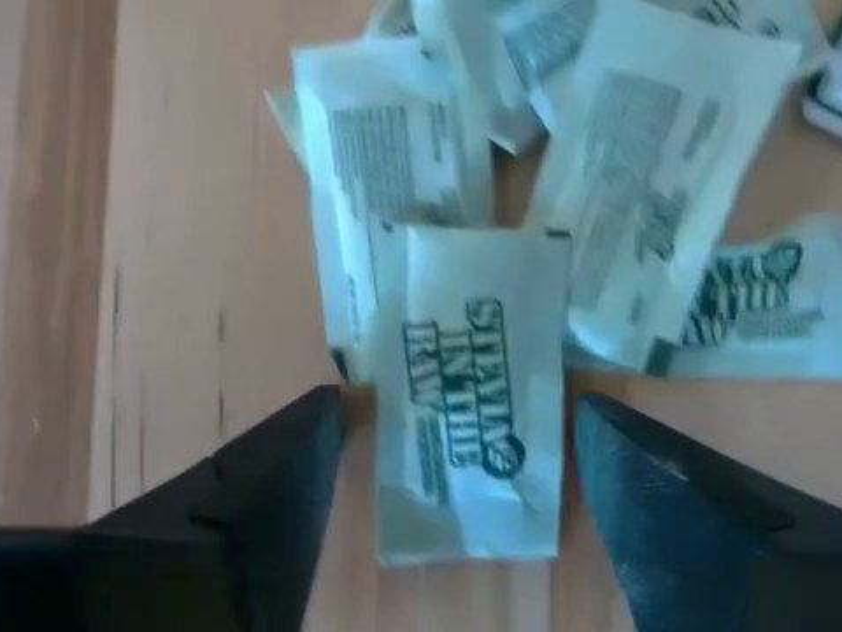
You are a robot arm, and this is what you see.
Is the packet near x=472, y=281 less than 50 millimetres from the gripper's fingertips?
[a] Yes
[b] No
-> [a]
